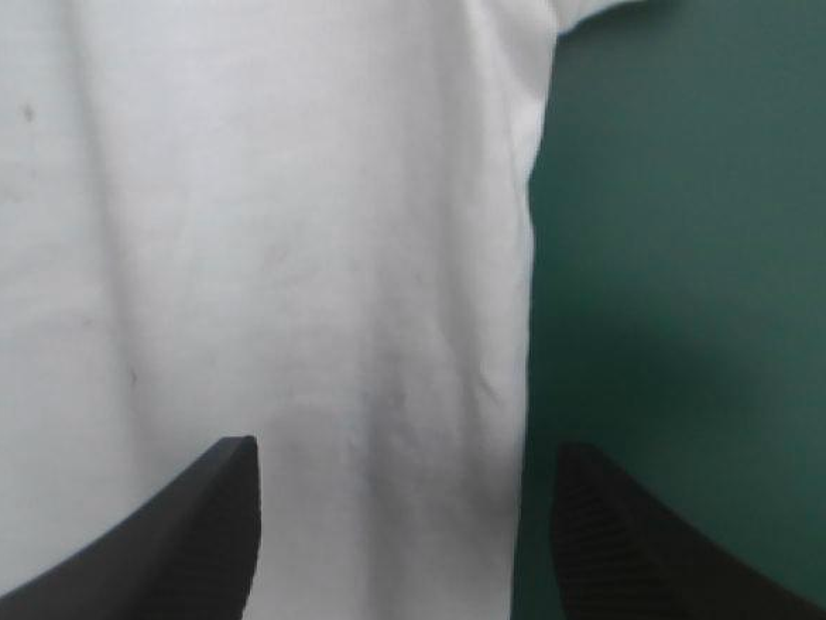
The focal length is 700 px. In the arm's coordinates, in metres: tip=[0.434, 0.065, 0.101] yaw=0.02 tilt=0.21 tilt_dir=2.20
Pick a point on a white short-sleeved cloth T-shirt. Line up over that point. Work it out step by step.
White short-sleeved cloth T-shirt: at (237, 218)
Where the gripper would land: (414, 454)
Gap right in the picture ≈ -0.034 m
Gap up in the picture ≈ 0.045 m
Picture right, in the arm's axes = (cos(yaw), sin(yaw)) = (cos(0.02), sin(0.02)) = (1.000, 0.020)
Picture up, in the arm's axes = (-sin(yaw), cos(yaw)) = (-0.020, 1.000)
Move = gap right · picture right + gap up · picture up = -0.034 · (1.000, 0.020) + 0.045 · (-0.020, 1.000) = (-0.035, 0.044) m
Goal = tip + move = (0.434, 0.065) + (-0.035, 0.044) = (0.399, 0.109) m
Length of the move = √((-0.035)² + 0.044²) = 0.056 m
Lined up before the move (within 0.02 m)? 0.056 ≥ 0.02, so no
